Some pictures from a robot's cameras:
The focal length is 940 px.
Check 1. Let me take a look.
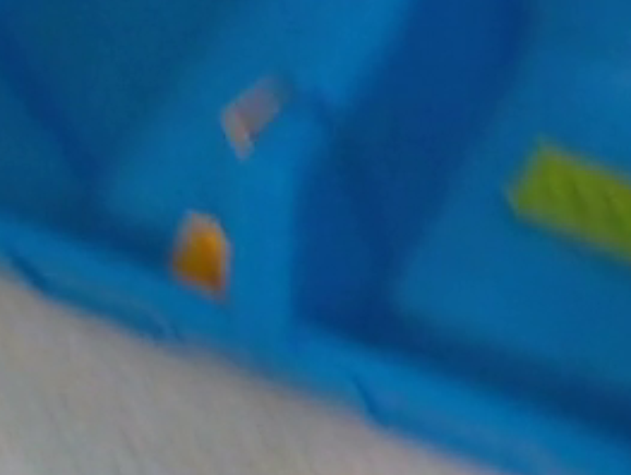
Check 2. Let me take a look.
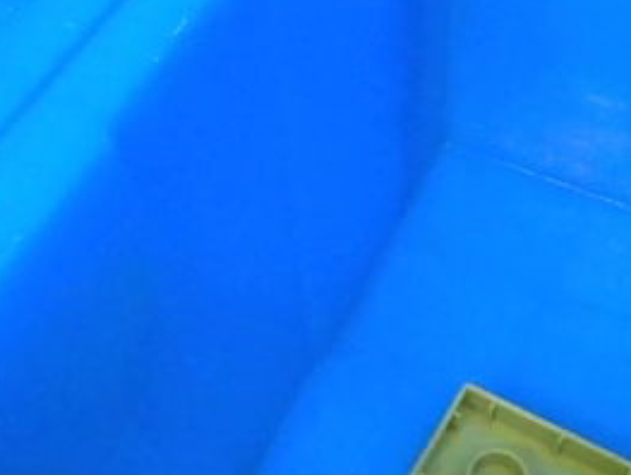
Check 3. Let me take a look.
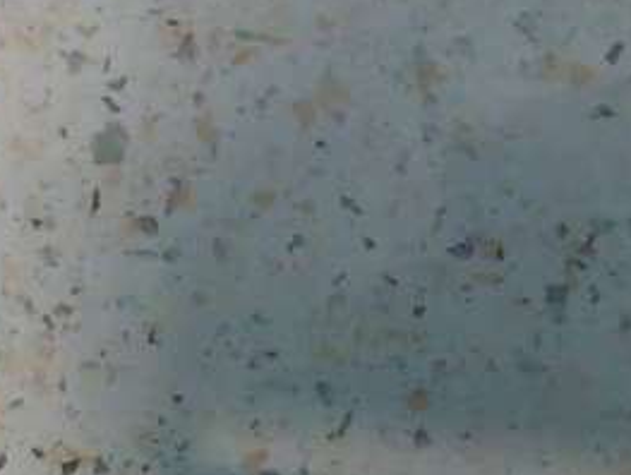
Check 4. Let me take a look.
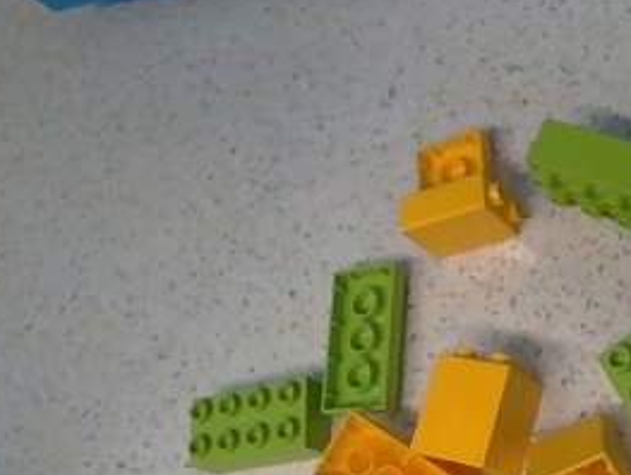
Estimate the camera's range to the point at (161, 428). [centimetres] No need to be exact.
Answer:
Close to 46 centimetres.
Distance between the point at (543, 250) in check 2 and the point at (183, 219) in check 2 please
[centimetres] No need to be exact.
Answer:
Just about 12 centimetres.
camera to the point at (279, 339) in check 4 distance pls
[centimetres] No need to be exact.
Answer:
Approximately 44 centimetres.
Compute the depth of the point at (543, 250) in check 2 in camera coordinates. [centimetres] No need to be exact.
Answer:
I'd say 23 centimetres.
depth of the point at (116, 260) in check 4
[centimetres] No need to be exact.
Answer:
Estimated at 53 centimetres.
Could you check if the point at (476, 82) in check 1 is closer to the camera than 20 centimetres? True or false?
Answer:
False.
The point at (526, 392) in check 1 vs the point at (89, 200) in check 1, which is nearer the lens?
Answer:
Should be the point at (526, 392) in check 1.
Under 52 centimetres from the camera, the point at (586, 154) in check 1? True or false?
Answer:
True.
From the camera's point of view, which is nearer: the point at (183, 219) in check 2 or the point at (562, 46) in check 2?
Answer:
Looks like the point at (183, 219) in check 2.
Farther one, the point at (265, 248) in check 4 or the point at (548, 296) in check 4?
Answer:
The point at (265, 248) in check 4.
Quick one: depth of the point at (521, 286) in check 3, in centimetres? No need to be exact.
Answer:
The camera is 10 centimetres from the point at (521, 286) in check 3.
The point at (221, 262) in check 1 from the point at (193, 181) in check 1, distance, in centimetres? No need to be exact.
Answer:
Just about 7 centimetres.
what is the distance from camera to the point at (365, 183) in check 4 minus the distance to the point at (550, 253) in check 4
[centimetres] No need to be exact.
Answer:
It's 7 centimetres farther away.
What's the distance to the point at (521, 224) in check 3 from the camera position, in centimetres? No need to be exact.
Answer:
10 centimetres.
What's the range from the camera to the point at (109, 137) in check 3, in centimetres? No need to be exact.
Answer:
It's 12 centimetres away.
